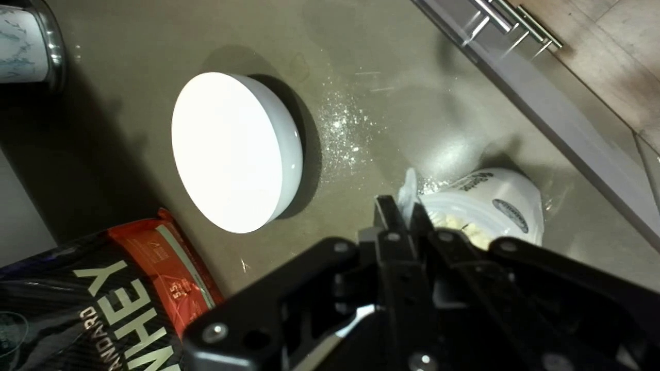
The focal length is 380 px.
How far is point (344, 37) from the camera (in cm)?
34.7
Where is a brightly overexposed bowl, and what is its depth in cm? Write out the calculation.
Location: (237, 148)
Opposite edges: (203, 73), (268, 221)
Apparent size = sqrt((268 - 203)**2 + (221 - 73)**2) = 162 px
Physical size ~ 15.8 cm
Depth = focal length * physical size / apparent size = 380 * 15.8 / 162 = 37.1 cm
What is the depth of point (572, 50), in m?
1.001
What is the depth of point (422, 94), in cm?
31.9
